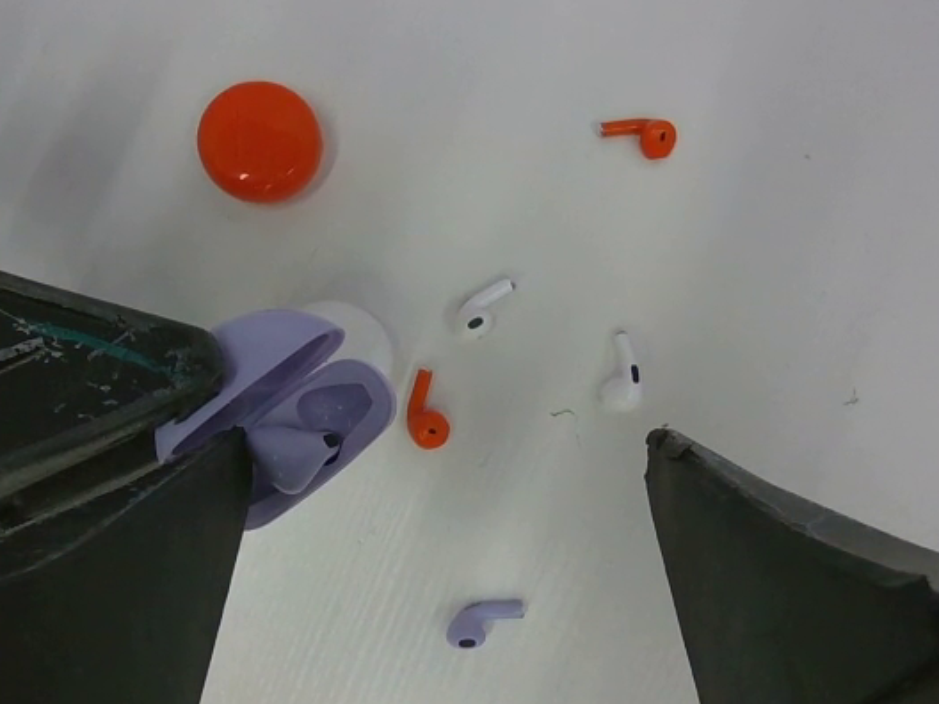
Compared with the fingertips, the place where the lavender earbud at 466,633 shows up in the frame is lower.
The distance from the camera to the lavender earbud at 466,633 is 26.6cm.
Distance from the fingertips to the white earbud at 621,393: 14.6cm.
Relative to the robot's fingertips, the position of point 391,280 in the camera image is higher.
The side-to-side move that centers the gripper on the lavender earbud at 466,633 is 0.6cm to the right.
